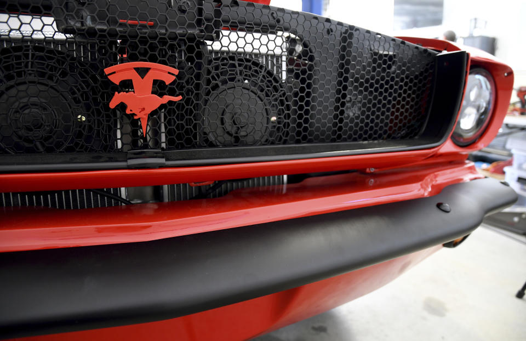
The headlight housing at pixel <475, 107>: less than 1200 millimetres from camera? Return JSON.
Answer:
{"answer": true}
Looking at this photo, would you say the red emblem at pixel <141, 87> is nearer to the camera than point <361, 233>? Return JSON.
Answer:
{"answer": true}
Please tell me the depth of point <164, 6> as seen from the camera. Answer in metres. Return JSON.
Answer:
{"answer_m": 0.611}
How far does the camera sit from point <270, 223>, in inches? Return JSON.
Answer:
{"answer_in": 26.7}
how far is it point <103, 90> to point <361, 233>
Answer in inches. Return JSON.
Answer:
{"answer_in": 19.4}
